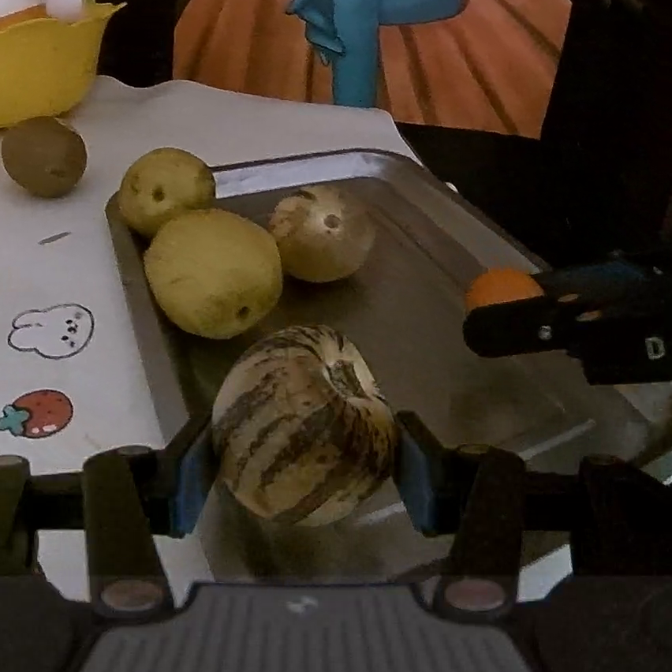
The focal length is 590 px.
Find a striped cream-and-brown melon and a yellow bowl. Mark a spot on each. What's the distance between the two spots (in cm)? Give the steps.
Striped cream-and-brown melon: at (300, 418), depth ≈ 12.3 cm
Yellow bowl: at (28, 69), depth ≈ 40.8 cm
Offset in the image plane ≈ 29.6 cm
Depth offset = 40.8 - 12.3 = 28.5 cm
Straight-line distance = √(offset in the image plane² + depth offset²) = √(29.6² + 28.5²) = 41.1 cm
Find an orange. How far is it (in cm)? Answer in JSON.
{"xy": [497, 286], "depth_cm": 21.0}
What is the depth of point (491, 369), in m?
0.243
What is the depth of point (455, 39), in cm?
79.7
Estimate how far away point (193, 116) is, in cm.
51.0
